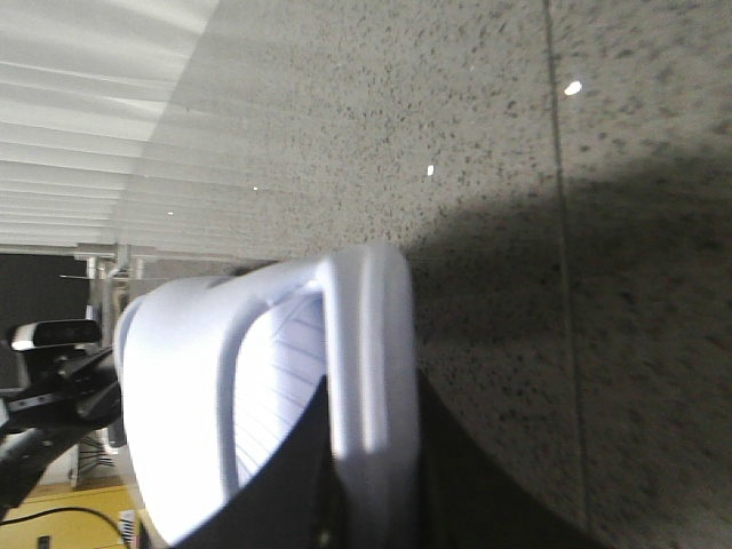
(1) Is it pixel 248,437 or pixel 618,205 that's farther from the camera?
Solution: pixel 248,437
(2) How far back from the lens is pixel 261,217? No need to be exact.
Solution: 17 inches
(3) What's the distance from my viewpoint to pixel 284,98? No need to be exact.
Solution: 16 inches
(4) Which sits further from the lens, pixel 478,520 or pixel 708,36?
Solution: pixel 708,36
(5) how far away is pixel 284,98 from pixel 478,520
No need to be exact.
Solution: 15 inches
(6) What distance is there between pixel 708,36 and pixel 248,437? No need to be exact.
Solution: 8 inches
